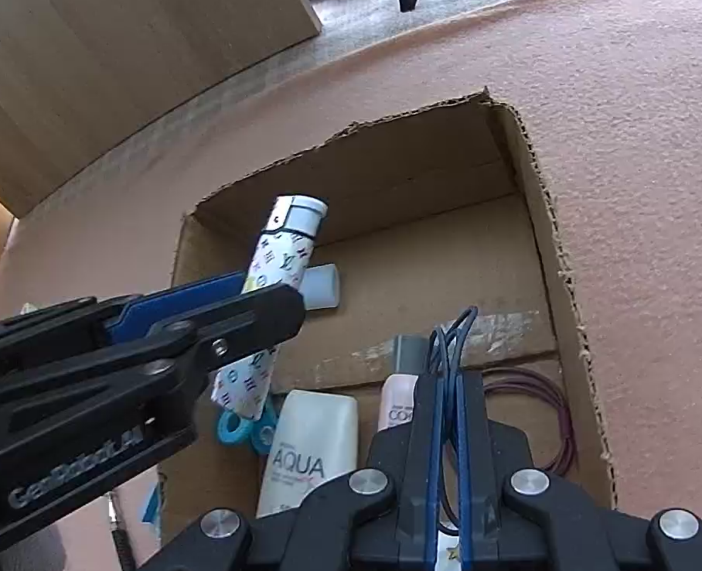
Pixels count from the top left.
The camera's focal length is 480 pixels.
Comparing the spot at [512, 358] and the spot at [415, 194], the more distant object is the spot at [415, 194].
Comparing the white sunscreen tube seen at [308, 455] and the spot at [373, 278], the more distant object is the spot at [373, 278].
Comparing the spot at [114, 533] and the spot at [274, 485], the more distant object is the spot at [114, 533].
From where the picture was taken, the spot at [541, 373] is about 18.0 cm away.
